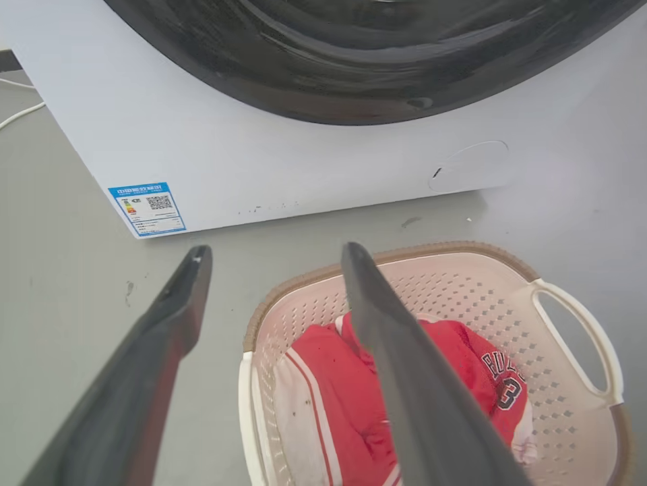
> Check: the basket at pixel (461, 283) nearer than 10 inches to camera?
no
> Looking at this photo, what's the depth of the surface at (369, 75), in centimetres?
29.4
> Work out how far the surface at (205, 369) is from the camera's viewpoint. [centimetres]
41.5
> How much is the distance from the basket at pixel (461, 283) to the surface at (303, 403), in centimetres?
22.9
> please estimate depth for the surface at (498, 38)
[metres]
0.292
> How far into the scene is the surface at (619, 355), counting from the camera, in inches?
18.9
